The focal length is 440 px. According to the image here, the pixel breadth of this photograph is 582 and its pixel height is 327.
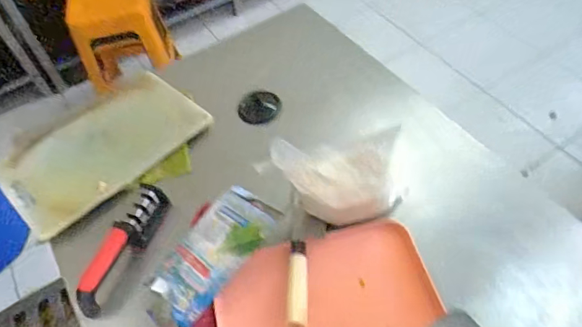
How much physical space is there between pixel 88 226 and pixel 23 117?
1.35 metres

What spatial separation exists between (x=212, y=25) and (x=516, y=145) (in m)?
1.31

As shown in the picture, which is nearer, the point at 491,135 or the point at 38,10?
the point at 491,135

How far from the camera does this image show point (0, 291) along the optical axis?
1.33 meters

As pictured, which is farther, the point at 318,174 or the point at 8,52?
the point at 8,52

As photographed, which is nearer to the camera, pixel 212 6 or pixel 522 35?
pixel 522 35

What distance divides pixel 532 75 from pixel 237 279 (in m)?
1.51

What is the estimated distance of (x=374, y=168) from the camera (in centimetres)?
58.3

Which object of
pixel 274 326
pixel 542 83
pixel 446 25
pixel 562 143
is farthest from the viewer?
pixel 446 25

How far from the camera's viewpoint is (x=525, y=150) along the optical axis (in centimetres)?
139.9

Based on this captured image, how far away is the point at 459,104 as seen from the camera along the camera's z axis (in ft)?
5.46

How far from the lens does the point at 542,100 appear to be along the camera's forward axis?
156.6 centimetres

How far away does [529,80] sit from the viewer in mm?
1637

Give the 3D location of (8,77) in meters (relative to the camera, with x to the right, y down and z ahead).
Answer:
(-1.087, -0.330, 1.691)

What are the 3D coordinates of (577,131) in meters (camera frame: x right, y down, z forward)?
(0.939, -0.105, 1.439)

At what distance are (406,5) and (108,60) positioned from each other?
1.24 metres

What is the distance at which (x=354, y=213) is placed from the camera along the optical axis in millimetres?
606

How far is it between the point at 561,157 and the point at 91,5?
62.00 inches

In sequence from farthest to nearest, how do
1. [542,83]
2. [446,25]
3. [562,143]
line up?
[446,25]
[542,83]
[562,143]

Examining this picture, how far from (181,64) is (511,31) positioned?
4.491ft

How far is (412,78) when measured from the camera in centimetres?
182.0

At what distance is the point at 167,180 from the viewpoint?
0.73m

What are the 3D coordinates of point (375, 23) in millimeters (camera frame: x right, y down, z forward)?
(364, -601, 1891)
